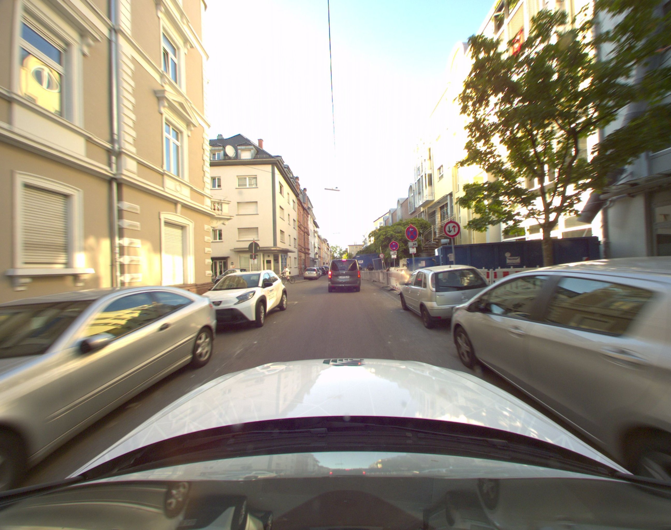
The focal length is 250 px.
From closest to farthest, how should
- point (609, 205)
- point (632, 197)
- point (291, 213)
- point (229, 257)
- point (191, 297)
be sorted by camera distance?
point (191, 297) → point (632, 197) → point (609, 205) → point (229, 257) → point (291, 213)

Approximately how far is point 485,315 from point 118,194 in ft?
32.4

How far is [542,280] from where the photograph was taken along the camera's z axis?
2328 mm

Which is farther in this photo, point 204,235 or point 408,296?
point 204,235

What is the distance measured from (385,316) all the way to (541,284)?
5395 mm

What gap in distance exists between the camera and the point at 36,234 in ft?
18.4

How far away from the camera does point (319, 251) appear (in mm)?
79631

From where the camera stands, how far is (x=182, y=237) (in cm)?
1058

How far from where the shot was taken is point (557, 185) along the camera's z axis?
24.5 ft

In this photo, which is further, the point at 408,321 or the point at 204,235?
the point at 204,235

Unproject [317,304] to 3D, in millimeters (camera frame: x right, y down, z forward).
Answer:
(-906, 1617, 10080)

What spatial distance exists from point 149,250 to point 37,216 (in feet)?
9.42

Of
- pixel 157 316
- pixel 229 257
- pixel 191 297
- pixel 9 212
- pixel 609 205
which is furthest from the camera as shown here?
pixel 229 257

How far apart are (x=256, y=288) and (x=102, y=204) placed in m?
4.89

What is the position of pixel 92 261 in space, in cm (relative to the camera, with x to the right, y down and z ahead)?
(-659, -4, 669)

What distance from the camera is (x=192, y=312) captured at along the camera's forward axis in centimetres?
397

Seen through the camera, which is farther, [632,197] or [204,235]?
[204,235]

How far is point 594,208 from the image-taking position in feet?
29.8

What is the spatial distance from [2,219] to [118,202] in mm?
2673

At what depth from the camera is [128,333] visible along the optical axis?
8.89 feet

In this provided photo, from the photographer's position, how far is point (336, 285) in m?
13.9

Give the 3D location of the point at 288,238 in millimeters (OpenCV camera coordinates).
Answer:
(-6592, -3182, 32082)

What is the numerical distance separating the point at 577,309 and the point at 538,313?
27 centimetres
